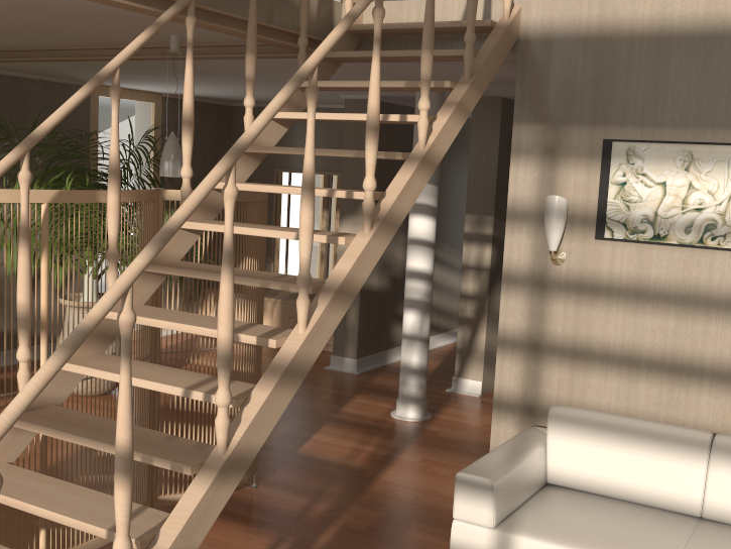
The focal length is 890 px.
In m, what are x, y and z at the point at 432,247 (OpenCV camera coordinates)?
(0.48, -0.19, 6.37)

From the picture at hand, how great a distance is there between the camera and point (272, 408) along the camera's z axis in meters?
3.01

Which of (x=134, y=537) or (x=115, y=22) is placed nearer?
(x=134, y=537)

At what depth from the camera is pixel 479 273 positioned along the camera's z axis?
7195 millimetres

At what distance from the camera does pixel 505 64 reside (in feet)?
16.2

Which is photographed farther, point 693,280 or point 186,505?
point 693,280

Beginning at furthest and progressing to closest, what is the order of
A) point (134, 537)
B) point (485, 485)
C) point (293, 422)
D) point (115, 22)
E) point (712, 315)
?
1. point (293, 422)
2. point (115, 22)
3. point (712, 315)
4. point (485, 485)
5. point (134, 537)

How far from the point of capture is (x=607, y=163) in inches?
170

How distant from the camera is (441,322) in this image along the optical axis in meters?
9.29

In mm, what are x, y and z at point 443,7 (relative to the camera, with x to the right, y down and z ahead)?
(411, -1410, 4734)

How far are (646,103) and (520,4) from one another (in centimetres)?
83

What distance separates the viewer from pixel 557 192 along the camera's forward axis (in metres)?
4.49

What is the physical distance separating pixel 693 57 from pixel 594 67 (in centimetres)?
46

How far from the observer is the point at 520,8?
4.51 m

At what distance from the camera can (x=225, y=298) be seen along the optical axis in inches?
109

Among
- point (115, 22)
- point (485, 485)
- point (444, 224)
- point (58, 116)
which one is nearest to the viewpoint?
point (58, 116)

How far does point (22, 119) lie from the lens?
7.42m

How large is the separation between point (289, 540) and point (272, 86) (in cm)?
406

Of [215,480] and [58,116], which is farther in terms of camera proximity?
[58,116]

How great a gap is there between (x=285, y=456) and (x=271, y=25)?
2579 mm

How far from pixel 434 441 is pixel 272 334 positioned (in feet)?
9.94

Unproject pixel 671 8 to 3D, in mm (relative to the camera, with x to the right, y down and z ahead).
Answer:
(1423, -1238, 4146)

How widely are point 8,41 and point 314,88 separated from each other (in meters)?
3.67
